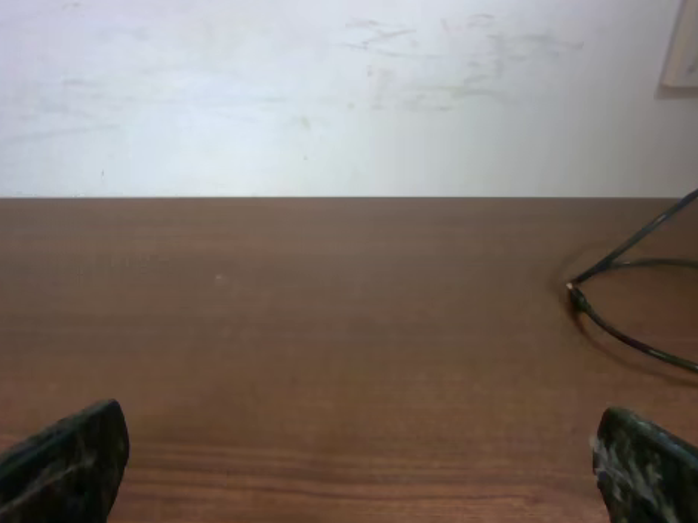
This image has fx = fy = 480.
Estimate how far from the lens the spot at 525,89 is. Use cm. Reply in plain English.
Answer:
I'd say 54.9 cm.
How far is the spot at 283,211 from the spot at 151,302, in cm? Reply in plain English.
Answer:
Straight line: 21.2 cm.
Between the spot at 506,313 and the spot at 283,211, which is further from where the shot was taken? Reply in plain English.
Answer:
My answer is the spot at 283,211.
What distance separates the spot at 596,94 from the spot at 506,313, in cm? Reply in plain English.
Answer:
Roughly 31.8 cm.
